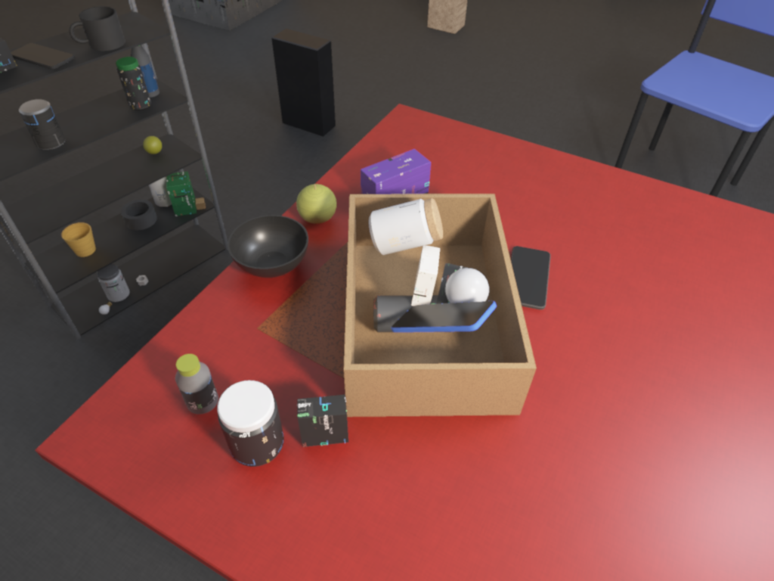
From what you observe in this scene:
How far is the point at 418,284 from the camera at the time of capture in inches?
35.90

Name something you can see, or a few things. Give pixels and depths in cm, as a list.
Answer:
- ball (466,287): 87.7 cm
- phone (444,317): 84.7 cm

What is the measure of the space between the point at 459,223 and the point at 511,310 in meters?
0.26

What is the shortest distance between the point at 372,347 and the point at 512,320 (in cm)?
23.2

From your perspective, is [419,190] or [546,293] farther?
[419,190]

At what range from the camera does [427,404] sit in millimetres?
847

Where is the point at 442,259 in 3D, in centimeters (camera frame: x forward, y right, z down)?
(109.7, 10.5, -5.9)

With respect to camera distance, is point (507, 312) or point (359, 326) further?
point (359, 326)

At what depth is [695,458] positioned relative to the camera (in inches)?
32.74

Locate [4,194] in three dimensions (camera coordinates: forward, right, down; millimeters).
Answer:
(2389, -1572, -393)

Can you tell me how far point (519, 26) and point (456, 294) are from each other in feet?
10.65

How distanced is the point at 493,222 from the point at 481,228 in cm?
7.8

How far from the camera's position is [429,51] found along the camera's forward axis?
3.35 metres

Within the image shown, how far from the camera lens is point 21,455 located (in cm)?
161.1

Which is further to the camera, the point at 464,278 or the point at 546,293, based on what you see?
the point at 546,293

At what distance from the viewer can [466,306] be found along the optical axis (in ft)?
2.80

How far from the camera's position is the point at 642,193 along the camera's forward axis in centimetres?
125.3

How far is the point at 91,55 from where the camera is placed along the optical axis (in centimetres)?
149.3
